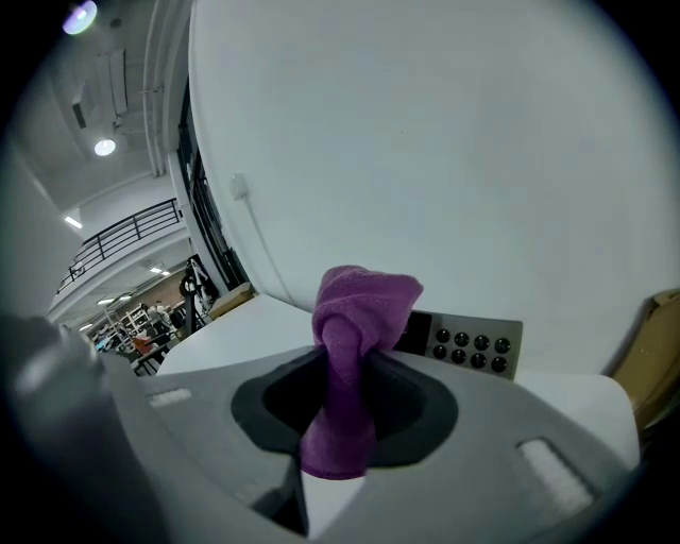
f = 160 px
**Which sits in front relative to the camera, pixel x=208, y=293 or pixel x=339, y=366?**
pixel x=339, y=366

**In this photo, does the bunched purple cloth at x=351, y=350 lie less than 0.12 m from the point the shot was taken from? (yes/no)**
yes

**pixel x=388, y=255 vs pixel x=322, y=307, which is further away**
pixel x=388, y=255

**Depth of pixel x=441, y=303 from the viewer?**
0.283 m

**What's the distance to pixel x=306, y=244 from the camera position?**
0.458 m

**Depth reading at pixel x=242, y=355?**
0.348 m

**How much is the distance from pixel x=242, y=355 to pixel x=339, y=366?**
0.395 m

